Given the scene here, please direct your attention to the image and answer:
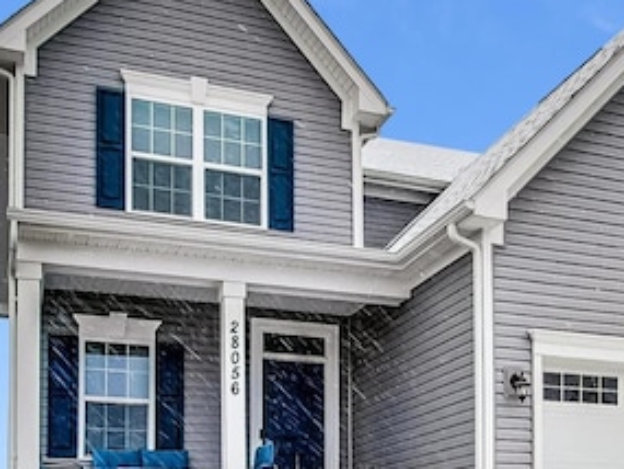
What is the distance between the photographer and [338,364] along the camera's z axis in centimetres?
1800

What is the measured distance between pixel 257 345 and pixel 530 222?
4.38 metres

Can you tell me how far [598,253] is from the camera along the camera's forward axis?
15.1 meters

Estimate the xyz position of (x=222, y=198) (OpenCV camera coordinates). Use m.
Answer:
(-1.10, -0.45, 16.79)

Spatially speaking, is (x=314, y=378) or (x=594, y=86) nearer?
(x=594, y=86)

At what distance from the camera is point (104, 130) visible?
16250 mm

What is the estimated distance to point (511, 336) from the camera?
14384 millimetres

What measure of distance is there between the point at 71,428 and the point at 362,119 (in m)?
5.29

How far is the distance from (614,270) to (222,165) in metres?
5.06

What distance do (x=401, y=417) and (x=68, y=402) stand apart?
4.00 meters

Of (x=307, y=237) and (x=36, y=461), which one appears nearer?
(x=36, y=461)

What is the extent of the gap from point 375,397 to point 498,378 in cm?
342

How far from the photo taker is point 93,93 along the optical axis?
16.4 metres

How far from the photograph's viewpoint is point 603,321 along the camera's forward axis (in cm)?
1494

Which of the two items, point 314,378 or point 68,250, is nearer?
point 68,250

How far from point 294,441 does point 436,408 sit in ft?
9.49

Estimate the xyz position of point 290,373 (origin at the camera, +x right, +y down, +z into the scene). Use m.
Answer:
(-0.28, 1.83, 17.76)

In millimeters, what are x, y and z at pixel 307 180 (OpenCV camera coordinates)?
(-52, -690, 17279)

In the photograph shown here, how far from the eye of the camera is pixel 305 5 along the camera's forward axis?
17223 mm

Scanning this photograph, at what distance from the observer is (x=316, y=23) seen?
17227mm

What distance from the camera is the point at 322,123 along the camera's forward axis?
17469mm
